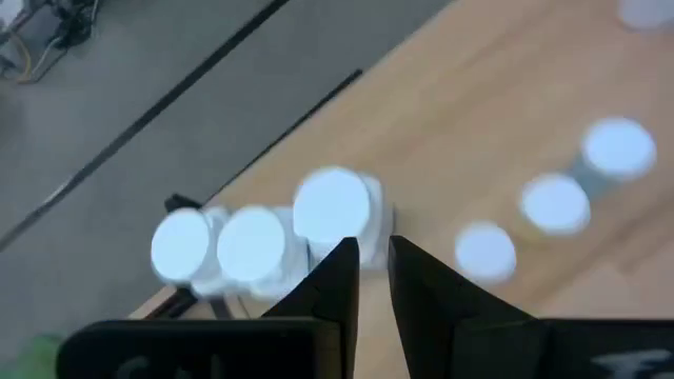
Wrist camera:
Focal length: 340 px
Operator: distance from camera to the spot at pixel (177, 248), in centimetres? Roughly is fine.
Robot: It's roughly 18 centimetres from the lens.
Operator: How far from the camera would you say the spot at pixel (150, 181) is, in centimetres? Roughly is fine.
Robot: Approximately 153 centimetres.
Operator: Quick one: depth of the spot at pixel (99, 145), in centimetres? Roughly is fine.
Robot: The depth is 170 centimetres.
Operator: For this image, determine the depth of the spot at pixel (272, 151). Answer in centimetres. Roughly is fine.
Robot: Approximately 28 centimetres.
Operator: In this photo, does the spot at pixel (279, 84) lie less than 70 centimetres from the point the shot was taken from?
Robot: No.
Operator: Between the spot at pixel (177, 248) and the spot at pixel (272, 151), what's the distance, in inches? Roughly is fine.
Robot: Best guess: 5 inches.
